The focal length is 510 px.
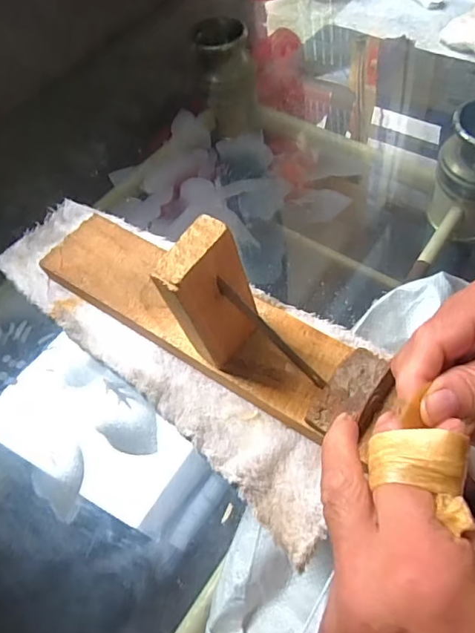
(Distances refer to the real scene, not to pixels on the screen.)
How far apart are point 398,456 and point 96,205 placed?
343 millimetres

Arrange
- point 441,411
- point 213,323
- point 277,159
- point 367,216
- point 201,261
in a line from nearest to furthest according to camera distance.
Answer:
point 441,411 < point 201,261 < point 213,323 < point 277,159 < point 367,216

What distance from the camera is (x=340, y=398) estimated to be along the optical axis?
0.296m

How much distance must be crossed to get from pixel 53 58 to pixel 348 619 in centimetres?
57.3

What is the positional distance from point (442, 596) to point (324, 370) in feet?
0.522

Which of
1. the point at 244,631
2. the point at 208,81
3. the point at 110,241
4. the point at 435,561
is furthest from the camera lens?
the point at 208,81

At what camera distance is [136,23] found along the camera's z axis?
598 mm

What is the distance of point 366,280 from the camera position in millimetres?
767

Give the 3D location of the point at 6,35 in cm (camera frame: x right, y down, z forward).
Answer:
(-22.5, -27.8, 50.3)

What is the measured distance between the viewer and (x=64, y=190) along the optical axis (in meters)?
0.472

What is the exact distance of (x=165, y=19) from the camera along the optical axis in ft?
2.007

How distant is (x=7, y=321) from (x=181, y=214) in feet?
0.506

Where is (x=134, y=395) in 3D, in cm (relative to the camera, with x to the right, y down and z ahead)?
(-6.6, 5.0, 35.8)

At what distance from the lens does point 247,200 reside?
1.412 feet

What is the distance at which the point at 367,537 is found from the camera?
0.656ft

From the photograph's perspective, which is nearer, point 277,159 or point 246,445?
point 246,445

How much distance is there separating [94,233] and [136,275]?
6.0 cm

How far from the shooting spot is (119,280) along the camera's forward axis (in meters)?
0.379

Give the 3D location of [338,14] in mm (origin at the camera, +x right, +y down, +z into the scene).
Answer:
(323, -965, 1514)

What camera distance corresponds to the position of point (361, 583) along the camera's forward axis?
0.614ft

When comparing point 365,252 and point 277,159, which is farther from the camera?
point 365,252

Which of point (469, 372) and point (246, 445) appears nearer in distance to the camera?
point (469, 372)

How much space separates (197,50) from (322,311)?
0.402 m
